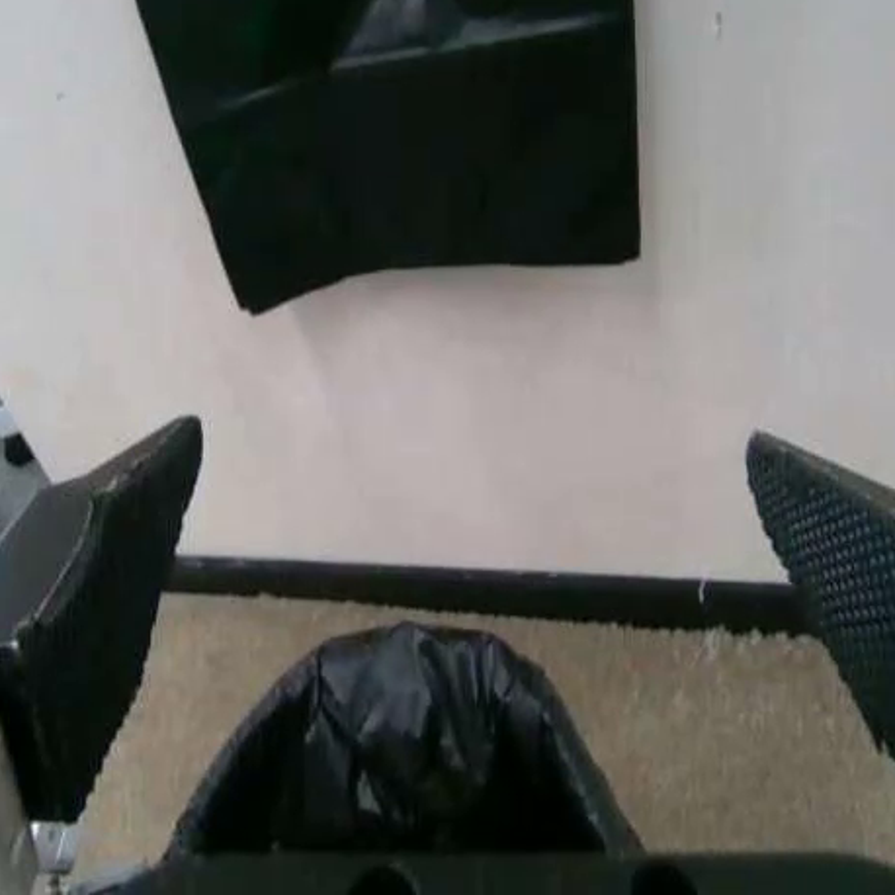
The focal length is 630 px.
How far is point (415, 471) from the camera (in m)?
0.650
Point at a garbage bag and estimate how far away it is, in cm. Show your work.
Pixel: (382, 112)
Edge pixels: (181, 135), (634, 123)
Apparent span = √((634 − 181)² + (135 − 123)²) = 453 px
Actual span ≈ 30.4 cm
Depth = focal length × actual span ÷ apparent span = 630 × 30.4 ÷ 453 = 42.3 cm
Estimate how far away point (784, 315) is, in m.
0.458
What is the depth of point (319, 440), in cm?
66.2
